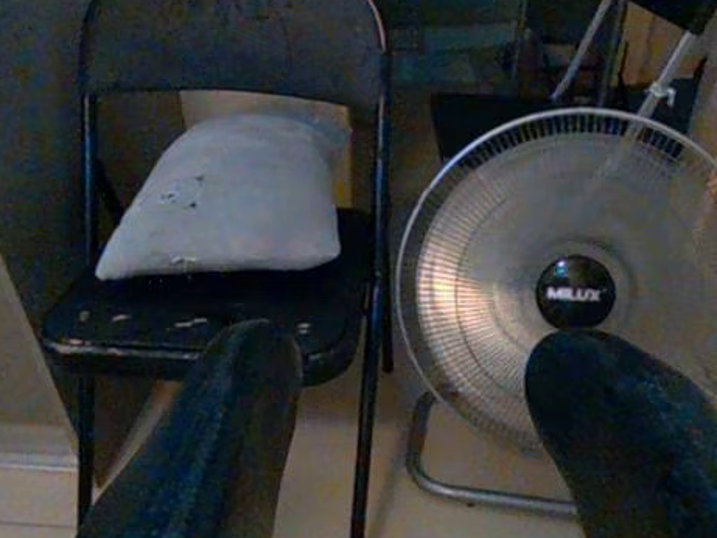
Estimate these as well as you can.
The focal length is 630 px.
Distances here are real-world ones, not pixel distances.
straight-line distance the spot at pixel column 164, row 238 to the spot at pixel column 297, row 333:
18.6 centimetres
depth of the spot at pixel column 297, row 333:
68.1 centimetres
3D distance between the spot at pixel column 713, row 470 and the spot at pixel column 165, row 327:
68.6 centimetres
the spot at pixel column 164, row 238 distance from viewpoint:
71.0 centimetres
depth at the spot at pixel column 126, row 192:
96.6 centimetres
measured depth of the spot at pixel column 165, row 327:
69.9 centimetres
